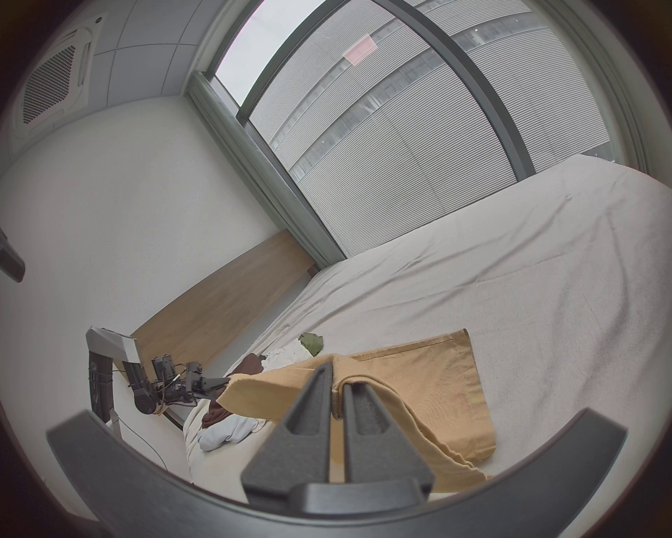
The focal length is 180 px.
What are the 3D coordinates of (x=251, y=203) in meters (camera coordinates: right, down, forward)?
(-0.711, -0.565, 1.409)

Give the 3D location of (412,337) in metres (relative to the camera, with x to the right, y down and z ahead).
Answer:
(0.173, 0.150, 0.373)

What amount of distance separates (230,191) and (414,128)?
139.9cm

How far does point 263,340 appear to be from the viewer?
917 millimetres

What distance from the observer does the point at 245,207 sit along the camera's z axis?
1.35 meters

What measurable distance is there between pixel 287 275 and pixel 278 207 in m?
0.56

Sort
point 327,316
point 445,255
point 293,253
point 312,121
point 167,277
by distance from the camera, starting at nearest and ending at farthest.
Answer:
point 445,255 → point 327,316 → point 167,277 → point 312,121 → point 293,253

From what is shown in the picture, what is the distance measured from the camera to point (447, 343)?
29.1 cm

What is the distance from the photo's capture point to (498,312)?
26.8cm

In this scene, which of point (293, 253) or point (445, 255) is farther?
point (293, 253)

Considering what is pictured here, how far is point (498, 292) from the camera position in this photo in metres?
0.30

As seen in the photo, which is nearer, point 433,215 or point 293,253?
point 433,215

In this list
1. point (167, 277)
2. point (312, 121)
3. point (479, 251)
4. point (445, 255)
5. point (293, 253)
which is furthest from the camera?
point (293, 253)

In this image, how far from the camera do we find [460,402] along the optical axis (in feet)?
0.62

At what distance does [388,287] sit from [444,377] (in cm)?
40.4

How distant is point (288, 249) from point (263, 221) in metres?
0.33

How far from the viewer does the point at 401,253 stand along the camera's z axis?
32.64 inches

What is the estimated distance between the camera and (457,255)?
0.51 metres

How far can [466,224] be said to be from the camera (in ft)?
2.10

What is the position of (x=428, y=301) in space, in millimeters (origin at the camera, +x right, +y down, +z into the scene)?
(241, 81, 435)

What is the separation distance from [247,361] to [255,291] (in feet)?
1.91

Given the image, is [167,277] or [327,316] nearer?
[327,316]

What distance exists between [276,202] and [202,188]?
0.59 metres
